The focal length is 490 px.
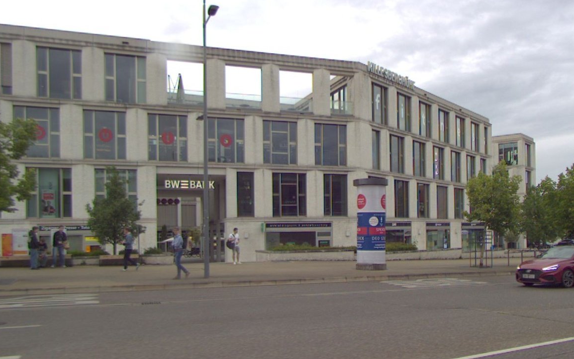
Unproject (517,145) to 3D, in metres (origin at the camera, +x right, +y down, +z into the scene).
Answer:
(34.33, -4.83, 70.74)

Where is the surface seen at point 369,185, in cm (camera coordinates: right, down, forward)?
(389, 26, 2255)

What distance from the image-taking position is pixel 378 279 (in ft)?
59.3

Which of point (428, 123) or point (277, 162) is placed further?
point (428, 123)

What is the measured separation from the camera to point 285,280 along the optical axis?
17.9 metres

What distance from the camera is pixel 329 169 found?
39900 millimetres

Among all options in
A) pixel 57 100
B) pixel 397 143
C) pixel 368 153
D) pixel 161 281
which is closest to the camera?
pixel 161 281

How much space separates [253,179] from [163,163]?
6.62 m

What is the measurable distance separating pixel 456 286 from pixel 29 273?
49.4 feet

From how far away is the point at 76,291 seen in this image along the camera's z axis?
14463 millimetres

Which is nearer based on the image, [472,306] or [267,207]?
[472,306]

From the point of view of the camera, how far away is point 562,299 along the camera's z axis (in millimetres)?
10965

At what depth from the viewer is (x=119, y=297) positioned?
13632 millimetres

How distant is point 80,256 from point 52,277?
706 centimetres

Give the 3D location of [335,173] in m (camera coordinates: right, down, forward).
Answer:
(4.13, -0.52, 41.24)

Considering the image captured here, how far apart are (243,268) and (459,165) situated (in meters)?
41.5

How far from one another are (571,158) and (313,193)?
18.5m

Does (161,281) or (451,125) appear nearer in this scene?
(161,281)

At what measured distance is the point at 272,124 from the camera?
3920cm

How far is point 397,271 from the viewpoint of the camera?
20116 millimetres

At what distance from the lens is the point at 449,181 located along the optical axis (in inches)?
2077

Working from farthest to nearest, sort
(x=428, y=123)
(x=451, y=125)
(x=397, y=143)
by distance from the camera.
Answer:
(x=451, y=125)
(x=428, y=123)
(x=397, y=143)

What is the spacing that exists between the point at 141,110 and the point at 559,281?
1157 inches
